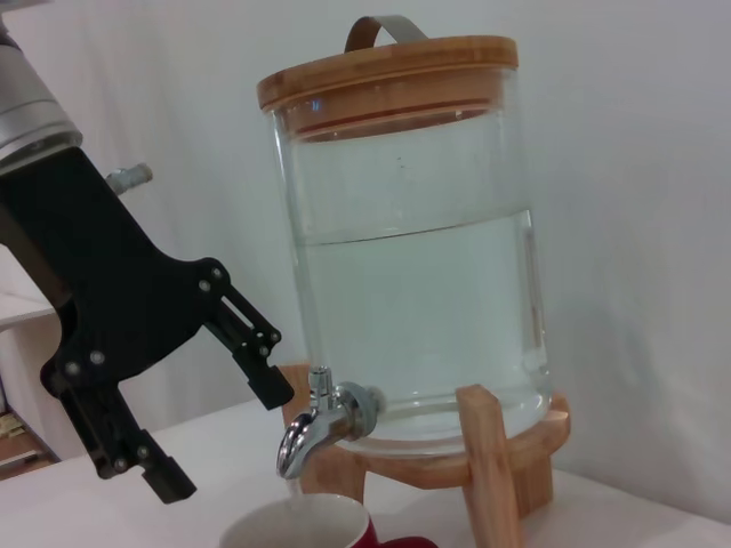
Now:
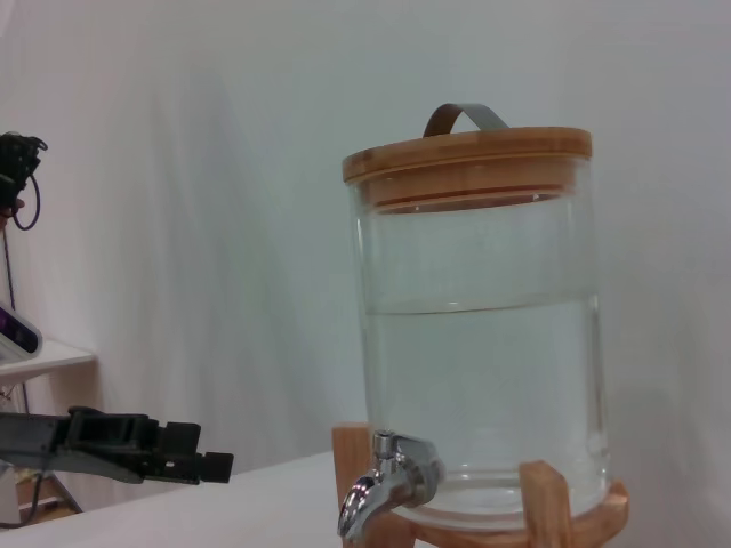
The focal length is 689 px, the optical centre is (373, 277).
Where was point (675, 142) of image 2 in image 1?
[609, 47]
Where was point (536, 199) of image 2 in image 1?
[459, 116]
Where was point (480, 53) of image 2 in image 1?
out of view
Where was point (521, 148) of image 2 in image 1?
[440, 61]
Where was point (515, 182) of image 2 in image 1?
[437, 98]
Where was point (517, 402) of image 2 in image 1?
[452, 328]
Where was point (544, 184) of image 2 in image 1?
[470, 99]
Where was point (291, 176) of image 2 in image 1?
[230, 109]
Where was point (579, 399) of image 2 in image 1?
[515, 319]
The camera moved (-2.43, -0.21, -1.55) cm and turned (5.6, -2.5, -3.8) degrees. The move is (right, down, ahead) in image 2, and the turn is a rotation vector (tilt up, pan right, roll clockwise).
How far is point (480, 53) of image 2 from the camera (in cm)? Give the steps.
In image 1: out of view, so can't triangulate
Depth ≈ 64.2 cm
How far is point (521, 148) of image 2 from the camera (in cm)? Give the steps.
In image 1: (440, 61)
Lens distortion: small
Without the rotation = (440, 61) rotated by (-5.6, 2.5, 3.8) degrees = (480, 138)
Parallax in x = 480 - 521 = -41 px
Pixels from centre = 480 - 373 = 107 px
Depth = (focal length * move right - pixels from centre * move ahead) / parallax = (689 * (-2.43) - 107 * (-1.55)) / (-41) = (-1674.27 - (-165.85)) / (-41) = -1508.42 / (-41) = 36.8 cm
